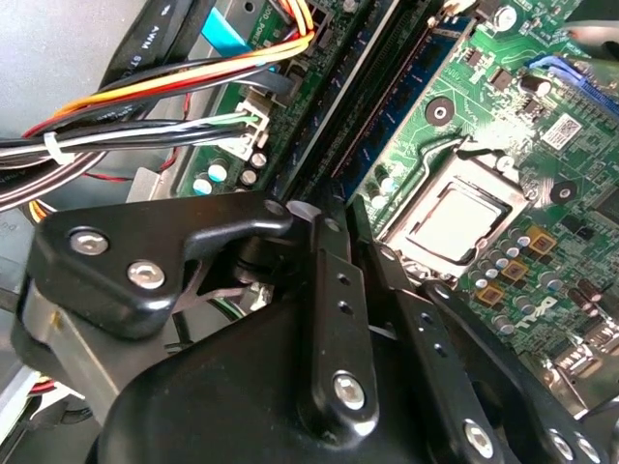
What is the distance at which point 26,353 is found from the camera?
8.0 cm

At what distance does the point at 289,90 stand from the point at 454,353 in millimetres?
91

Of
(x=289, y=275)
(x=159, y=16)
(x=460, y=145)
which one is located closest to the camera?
(x=159, y=16)

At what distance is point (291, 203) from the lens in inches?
5.16

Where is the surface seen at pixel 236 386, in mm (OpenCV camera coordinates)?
(-12, 27, 66)

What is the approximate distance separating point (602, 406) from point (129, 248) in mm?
218

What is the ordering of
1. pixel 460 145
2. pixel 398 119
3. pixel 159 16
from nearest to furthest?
pixel 159 16 < pixel 398 119 < pixel 460 145

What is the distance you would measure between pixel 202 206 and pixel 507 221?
145mm

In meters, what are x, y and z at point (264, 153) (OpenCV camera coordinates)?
(-0.018, -0.030, 0.154)

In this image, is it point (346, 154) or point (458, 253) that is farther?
point (458, 253)

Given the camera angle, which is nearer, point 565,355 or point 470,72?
point 470,72

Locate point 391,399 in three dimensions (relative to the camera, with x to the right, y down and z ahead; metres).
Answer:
(0.017, 0.034, 0.076)

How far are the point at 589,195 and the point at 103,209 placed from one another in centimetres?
20.1

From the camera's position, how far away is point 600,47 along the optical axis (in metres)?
0.116

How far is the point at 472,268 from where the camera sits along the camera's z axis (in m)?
0.195

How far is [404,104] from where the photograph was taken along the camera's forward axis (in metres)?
0.138

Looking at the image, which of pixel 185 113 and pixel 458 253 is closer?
pixel 185 113

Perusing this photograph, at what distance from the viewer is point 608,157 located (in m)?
0.168

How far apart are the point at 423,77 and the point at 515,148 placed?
0.061 m

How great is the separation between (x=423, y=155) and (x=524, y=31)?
5.8 centimetres

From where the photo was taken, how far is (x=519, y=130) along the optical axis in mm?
161

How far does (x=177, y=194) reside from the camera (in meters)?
0.181

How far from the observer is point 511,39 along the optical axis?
143 millimetres
